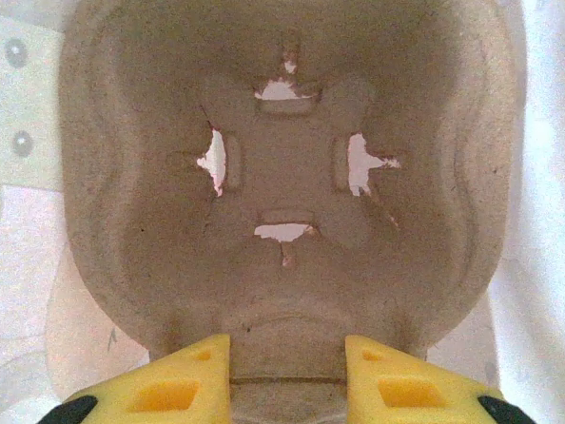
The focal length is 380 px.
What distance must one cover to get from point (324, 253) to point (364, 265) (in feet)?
0.037

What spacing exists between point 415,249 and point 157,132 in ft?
0.232

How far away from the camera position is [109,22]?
0.260 feet

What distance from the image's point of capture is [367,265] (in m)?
0.101

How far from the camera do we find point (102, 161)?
8.3 centimetres

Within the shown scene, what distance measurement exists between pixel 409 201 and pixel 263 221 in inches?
1.59

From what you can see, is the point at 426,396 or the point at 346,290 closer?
the point at 426,396

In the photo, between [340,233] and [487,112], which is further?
[340,233]

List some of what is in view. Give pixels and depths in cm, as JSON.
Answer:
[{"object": "brown pulp cup carrier", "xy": [286, 173], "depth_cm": 10.7}]

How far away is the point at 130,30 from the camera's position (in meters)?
0.081

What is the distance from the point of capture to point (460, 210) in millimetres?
87

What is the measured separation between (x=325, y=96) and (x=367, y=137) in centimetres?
1.6

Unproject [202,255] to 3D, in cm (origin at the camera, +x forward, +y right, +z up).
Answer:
(10.2, -2.2, -1.2)

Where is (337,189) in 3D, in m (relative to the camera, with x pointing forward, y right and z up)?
(0.107, 0.016, 0.006)

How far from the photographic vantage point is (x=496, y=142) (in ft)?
0.276

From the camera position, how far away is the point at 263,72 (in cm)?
9.9

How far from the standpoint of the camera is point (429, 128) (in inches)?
3.48
